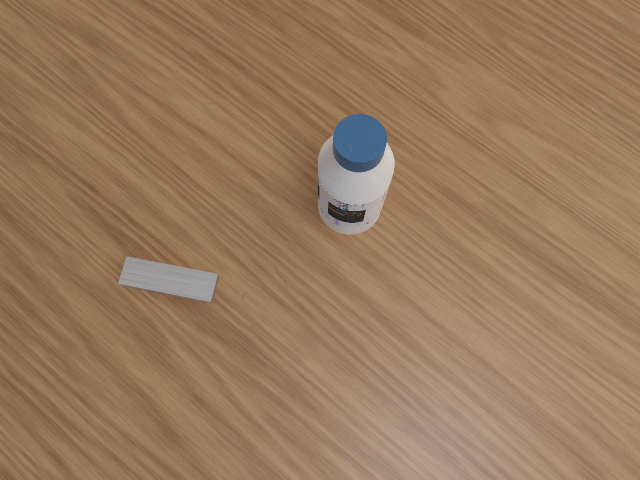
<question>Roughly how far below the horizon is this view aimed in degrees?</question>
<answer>73 degrees</answer>
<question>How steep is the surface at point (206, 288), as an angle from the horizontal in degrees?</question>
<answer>0 degrees</answer>
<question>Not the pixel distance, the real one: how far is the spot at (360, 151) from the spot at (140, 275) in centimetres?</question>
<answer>18.2 centimetres</answer>
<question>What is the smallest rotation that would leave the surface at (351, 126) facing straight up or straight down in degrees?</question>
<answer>0 degrees</answer>
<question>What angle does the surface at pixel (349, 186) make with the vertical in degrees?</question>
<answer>27 degrees</answer>
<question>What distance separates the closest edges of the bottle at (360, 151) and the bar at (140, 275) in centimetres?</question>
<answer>8.4 centimetres</answer>
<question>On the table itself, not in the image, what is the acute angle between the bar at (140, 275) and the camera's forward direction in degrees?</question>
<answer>80 degrees</answer>
